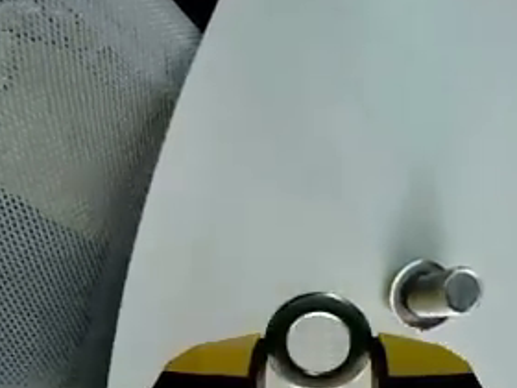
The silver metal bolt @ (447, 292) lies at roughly 13.3 cm from the camera.
